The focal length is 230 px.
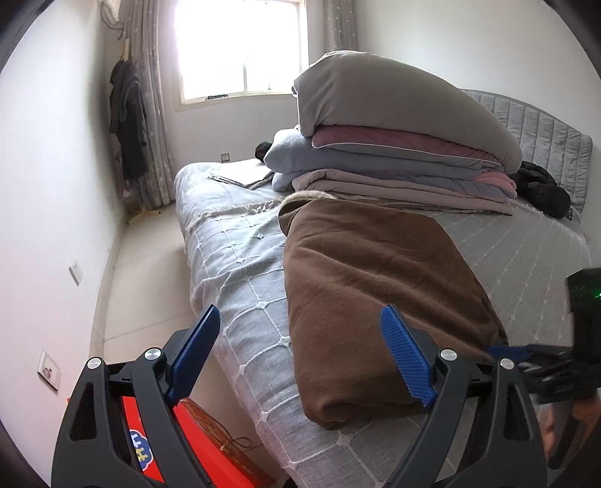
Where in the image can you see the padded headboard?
(544, 128)

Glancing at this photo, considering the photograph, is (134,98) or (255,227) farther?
(134,98)

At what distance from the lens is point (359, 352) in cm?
17.6

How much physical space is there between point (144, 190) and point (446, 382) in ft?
8.323

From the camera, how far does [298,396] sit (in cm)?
21.5

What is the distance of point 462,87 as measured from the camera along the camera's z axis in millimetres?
1434

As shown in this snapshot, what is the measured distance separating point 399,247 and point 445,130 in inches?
19.80

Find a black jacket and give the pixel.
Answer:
(540, 188)

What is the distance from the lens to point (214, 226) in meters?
0.563

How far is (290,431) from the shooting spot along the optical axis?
0.187m

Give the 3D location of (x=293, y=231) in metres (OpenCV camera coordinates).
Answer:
(-0.010, -0.022, 0.373)

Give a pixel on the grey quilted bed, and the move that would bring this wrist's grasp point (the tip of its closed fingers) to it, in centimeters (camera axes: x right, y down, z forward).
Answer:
(240,270), offset (-10.0, 0.9, 25.5)

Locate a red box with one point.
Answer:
(210, 443)

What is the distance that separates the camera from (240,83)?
6.443ft

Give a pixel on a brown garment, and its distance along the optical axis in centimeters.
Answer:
(375, 270), 27.5 centimeters

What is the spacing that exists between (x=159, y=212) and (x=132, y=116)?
1.017 meters

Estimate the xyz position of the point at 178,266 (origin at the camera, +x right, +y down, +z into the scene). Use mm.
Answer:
(-739, 128, 1281)

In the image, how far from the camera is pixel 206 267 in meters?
0.452

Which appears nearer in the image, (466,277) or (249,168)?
(466,277)

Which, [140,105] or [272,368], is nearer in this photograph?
[272,368]

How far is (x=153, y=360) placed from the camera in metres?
0.062

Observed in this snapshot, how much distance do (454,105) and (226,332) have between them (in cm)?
81.3
